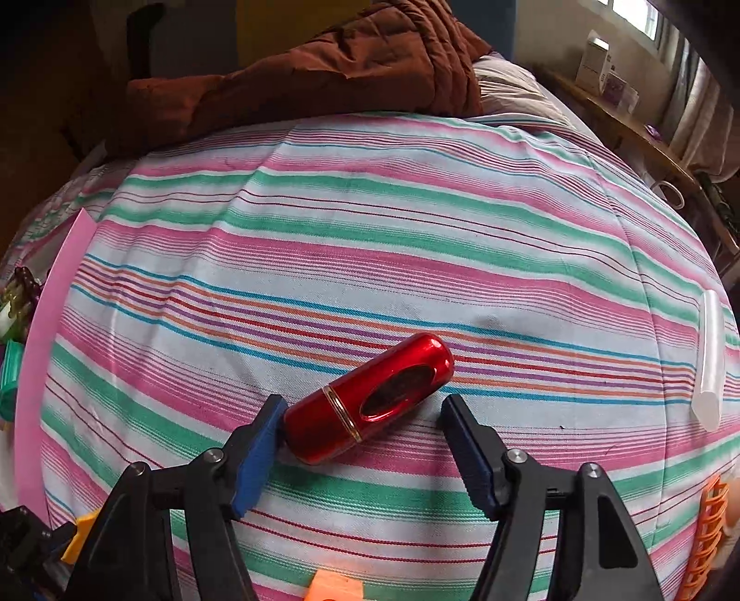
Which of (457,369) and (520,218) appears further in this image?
(520,218)

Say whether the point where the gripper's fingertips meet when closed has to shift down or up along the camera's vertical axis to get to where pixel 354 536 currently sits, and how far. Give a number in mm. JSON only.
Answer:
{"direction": "down", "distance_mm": 51}

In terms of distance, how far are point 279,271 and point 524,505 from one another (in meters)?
0.150

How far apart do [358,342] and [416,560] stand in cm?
10.4

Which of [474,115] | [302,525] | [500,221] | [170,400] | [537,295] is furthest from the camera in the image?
[474,115]

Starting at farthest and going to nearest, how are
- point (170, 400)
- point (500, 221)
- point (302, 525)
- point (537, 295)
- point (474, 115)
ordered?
1. point (474, 115)
2. point (500, 221)
3. point (537, 295)
4. point (170, 400)
5. point (302, 525)

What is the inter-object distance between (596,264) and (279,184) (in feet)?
0.783

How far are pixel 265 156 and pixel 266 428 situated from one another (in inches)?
8.53

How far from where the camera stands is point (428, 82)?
8.40 inches

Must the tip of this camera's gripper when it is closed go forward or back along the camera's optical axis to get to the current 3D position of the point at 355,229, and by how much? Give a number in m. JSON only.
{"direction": "forward", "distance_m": 0.033}

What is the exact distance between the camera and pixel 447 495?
0.327ft

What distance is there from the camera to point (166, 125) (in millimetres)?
203

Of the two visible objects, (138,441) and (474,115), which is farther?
(474,115)

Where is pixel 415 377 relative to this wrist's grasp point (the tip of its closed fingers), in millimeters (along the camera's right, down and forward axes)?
(18, -16, -27)

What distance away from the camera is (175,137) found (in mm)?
218

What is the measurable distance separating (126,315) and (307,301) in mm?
126

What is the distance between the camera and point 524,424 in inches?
4.39

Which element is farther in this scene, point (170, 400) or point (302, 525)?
point (170, 400)

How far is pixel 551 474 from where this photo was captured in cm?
6.5

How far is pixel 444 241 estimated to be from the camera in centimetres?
15.8

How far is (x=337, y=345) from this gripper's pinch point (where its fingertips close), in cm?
2.9

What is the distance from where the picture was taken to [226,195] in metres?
0.181

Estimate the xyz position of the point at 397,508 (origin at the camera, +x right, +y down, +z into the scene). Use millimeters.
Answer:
(14, 76, 98)

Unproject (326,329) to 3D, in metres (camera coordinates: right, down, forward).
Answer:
(-0.018, 0.003, 0.135)

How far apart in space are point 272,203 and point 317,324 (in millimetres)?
100

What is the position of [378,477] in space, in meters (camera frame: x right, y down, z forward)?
(0.006, 0.064, 0.104)

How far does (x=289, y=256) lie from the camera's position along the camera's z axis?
0.505ft
